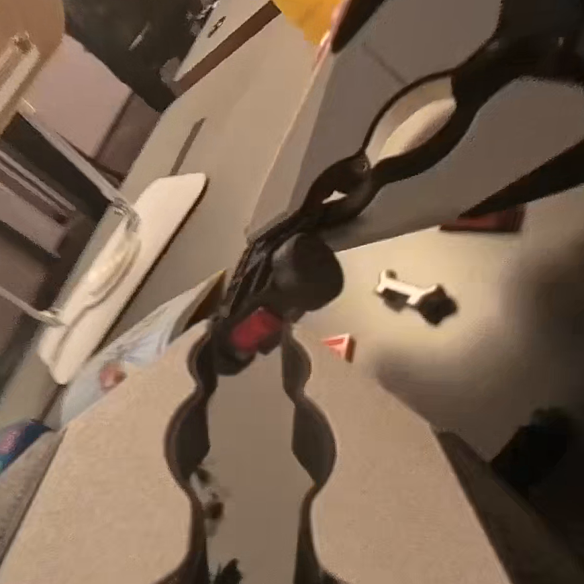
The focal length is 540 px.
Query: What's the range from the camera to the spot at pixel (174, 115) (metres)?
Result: 0.752 m, roughly.
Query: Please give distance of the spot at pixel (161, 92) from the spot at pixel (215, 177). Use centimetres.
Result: 247.2 cm or so.
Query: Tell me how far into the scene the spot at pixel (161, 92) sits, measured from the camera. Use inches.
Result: I'd say 108.2 in.
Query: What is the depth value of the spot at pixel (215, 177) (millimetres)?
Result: Approximately 486 mm.
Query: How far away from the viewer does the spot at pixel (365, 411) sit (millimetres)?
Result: The camera is 100 mm from the spot at pixel (365, 411).
